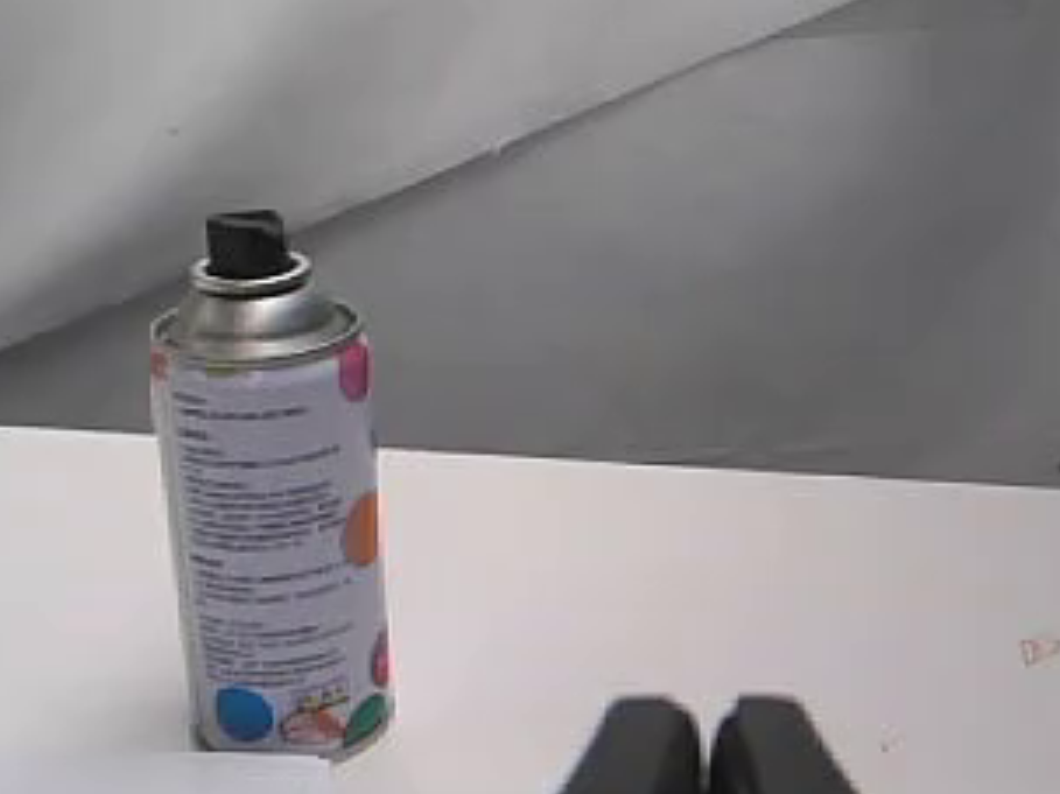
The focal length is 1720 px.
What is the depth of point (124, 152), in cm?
101.7
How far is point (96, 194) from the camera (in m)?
1.026
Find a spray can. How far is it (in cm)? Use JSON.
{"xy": [257, 358], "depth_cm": 46.7}
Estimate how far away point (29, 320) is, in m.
1.057
